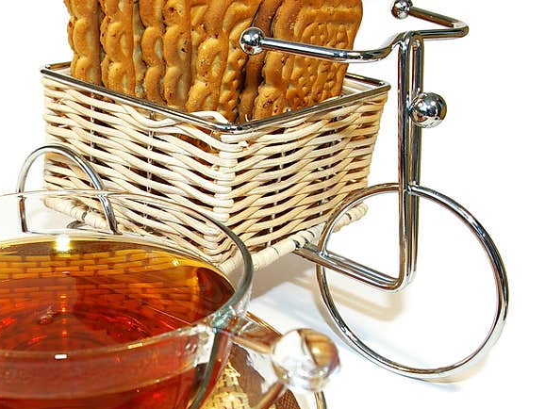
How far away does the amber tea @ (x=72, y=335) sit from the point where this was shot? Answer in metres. 0.373m
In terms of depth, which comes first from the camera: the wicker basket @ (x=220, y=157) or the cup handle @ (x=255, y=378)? the cup handle
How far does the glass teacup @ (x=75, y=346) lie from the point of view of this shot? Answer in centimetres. 36.8cm
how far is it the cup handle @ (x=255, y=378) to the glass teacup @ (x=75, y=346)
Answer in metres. 0.051m
